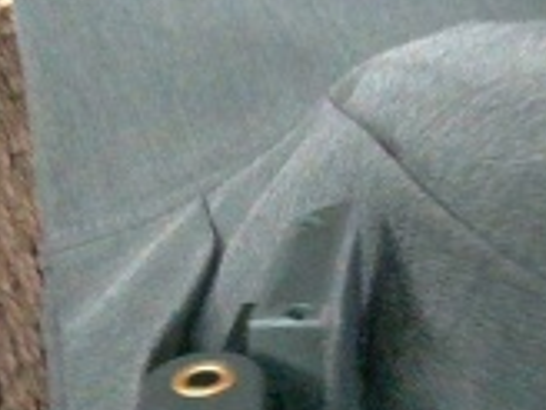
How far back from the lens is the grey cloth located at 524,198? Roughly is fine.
Roughly 3 inches.
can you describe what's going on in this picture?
a blurry close-up shows grey fabric with folds and creases filling most of the frame. dark gripper-like parts come in at the bottom, one of them round with a gold-coloured ring on top. a strip of brown, rough-looking surface runs down the left edge.
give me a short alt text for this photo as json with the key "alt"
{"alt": "blurry close-up of creased grey fabric with dark gripper parts at the bottom"}
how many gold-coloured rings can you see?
just one
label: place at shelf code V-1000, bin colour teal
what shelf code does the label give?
V-1000
